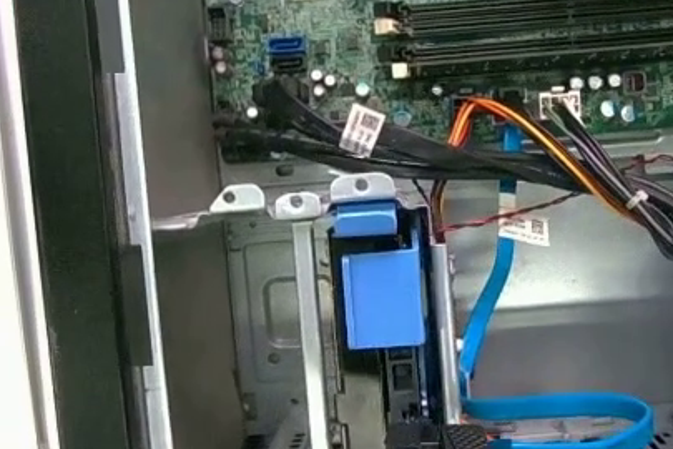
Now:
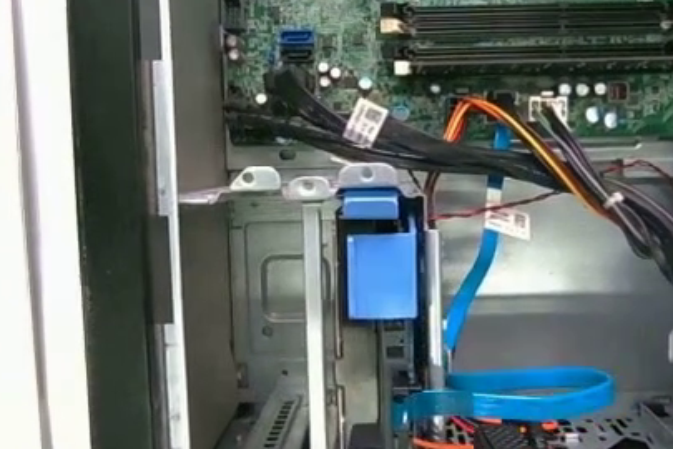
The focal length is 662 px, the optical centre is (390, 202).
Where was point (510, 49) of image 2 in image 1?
[516, 43]
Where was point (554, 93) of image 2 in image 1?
[565, 88]
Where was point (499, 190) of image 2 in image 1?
[513, 195]
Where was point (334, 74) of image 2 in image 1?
[329, 81]
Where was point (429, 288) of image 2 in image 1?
[438, 308]
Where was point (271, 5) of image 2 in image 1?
[258, 13]
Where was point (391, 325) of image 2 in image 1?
[396, 353]
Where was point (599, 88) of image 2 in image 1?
[613, 80]
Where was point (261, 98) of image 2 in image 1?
[252, 112]
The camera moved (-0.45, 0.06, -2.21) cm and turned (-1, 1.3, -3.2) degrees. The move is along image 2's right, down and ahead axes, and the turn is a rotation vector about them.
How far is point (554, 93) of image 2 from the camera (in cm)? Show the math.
In image 1: (565, 88)
Lens distortion: small
Without the rotation = (565, 88) rotated by (1, -1.3, 3.2) degrees = (556, 86)
Shift in y = 86 - 93 = -7 px, too small to triangulate
Estimated depth ≈ 33.3 cm
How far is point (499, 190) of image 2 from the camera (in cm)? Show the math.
In image 1: (513, 195)
Lens distortion: small
Without the rotation = (513, 195) rotated by (1, -1.3, 3.2) degrees = (498, 190)
Shift in x = 498 - 499 = -1 px, too small to triangulate
Estimated depth ≈ 30.0 cm
